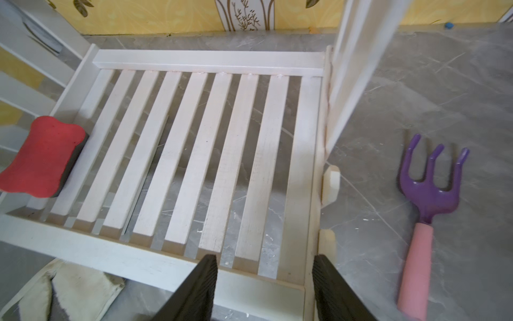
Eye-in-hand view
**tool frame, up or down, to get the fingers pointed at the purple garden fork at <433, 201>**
down

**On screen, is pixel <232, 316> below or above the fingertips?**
below

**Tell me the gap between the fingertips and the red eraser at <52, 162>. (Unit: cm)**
22.1

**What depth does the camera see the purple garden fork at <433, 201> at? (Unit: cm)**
24.2

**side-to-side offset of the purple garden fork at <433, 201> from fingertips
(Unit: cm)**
22.9 right

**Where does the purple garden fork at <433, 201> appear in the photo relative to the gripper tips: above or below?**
above

